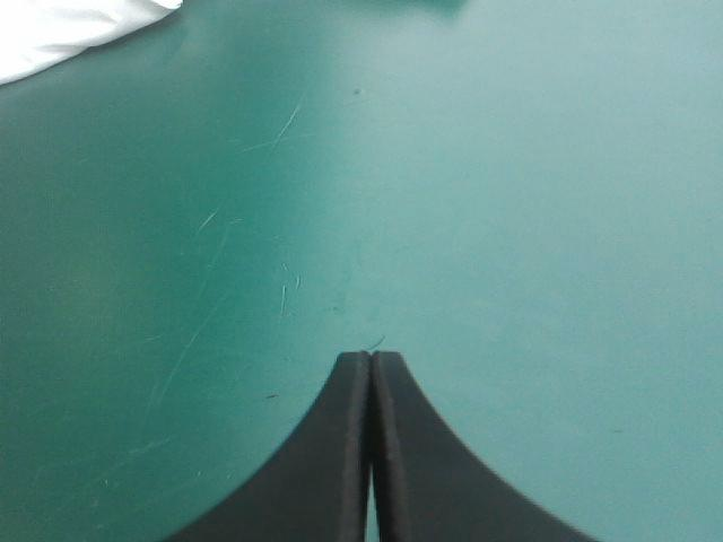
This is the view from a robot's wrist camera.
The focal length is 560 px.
Prompt: Would you say the T-shirt at (68, 28) is behind the spot at (459, 305), depth-wise, from the camera's view?
Response: Yes

Prompt: Between the T-shirt at (68, 28) and the spot at (459, 305), how far is it? No need to be exact.
Response: 29cm

Prompt: Depth-wise, which is further back, the spot at (677, 95) or the spot at (671, 350)?
Response: The spot at (677, 95)

Prompt: From the camera, how far is the spot at (29, 177)? No need to be exact.
Response: 28cm

